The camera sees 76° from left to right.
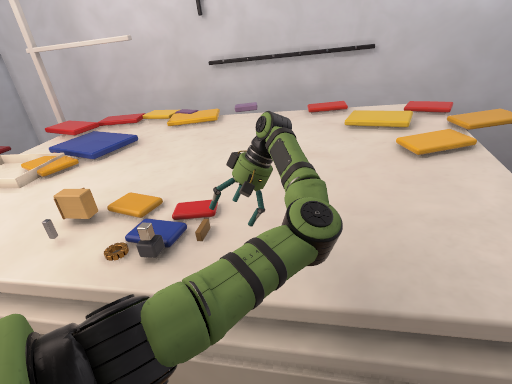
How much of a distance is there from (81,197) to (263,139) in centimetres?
80.6

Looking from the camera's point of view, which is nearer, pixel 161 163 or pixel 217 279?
pixel 217 279

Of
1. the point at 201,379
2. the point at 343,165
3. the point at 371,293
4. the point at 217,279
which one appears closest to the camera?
the point at 217,279

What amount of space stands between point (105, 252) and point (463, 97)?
8.278 ft

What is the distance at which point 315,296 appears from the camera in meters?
0.786

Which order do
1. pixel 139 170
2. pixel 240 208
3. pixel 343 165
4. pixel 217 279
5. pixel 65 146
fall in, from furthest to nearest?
pixel 65 146, pixel 139 170, pixel 343 165, pixel 240 208, pixel 217 279

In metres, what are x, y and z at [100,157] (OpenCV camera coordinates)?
(-0.910, -0.202, 1.919)

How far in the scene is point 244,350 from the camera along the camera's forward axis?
826 mm

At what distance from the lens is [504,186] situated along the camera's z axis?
1.123 metres

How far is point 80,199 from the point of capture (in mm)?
1170

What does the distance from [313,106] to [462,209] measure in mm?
1386

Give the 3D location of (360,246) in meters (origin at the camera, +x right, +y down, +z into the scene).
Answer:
(0.297, 0.155, 0.931)

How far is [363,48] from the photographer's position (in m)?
2.311

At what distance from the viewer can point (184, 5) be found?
2.467 m

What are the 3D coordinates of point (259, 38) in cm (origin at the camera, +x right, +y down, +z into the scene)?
(2.6, -115.3, 246.3)

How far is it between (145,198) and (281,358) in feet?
2.622

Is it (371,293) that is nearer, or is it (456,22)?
(371,293)

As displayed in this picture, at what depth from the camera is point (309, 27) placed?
7.729ft

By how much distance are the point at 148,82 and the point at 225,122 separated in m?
1.006

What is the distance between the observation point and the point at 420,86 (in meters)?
2.381

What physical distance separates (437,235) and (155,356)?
0.862m

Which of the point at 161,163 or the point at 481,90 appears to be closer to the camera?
the point at 161,163

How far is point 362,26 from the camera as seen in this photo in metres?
2.282
